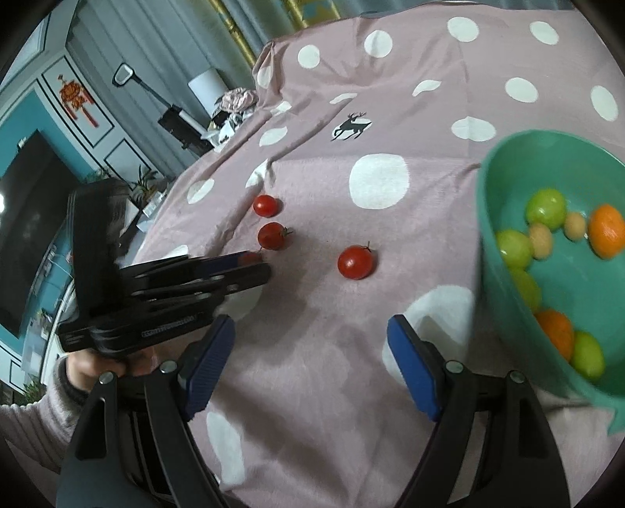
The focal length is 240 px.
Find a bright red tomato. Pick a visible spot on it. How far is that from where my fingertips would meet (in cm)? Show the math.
Where the fingertips would meet: pixel (316, 321), depth ≈ 12.9 cm
Bright red tomato: pixel (272, 235), depth ≈ 24.6 cm
Forward = object depth - fingertip depth = 24.6 - 12.9 = 11.7 cm
Right of the fingertips ≈ -4.4 cm
Down from the fingertips ≈ -5.7 cm
Total distance = sqrt(forward^2 + right^2 + down^2) = sqrt(11.7^2 + (-4.4)^2 + (-5.7)^2) = 13.7 cm
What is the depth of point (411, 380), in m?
0.080
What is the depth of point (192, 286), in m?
0.141
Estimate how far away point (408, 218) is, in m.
0.205
